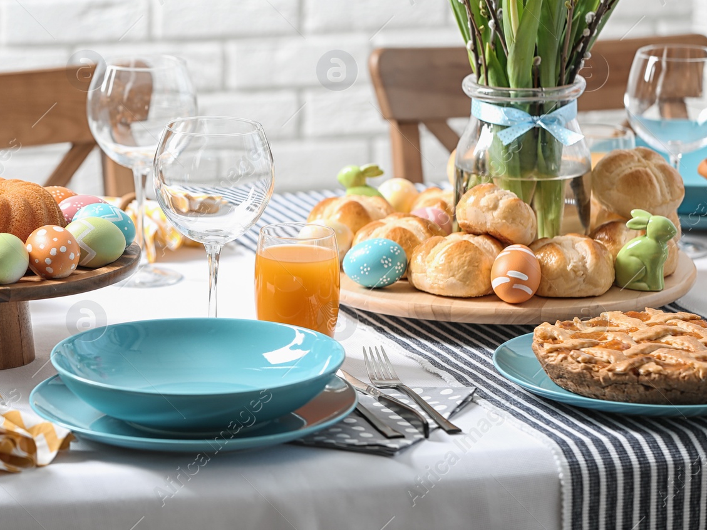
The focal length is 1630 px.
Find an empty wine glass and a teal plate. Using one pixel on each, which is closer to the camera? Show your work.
Empty wine glass: at (139, 127), depth: about 179.6 cm
Teal plate: at (218, 441), depth: about 125.5 cm
Depths: 125.5 < 179.6
Closer to the camera: teal plate
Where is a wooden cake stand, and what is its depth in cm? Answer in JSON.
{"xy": [506, 312], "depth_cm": 155.0}
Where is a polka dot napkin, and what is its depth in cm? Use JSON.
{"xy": [389, 412], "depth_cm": 135.4}
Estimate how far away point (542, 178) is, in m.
1.679
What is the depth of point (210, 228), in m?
1.489
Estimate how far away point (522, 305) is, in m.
1.572
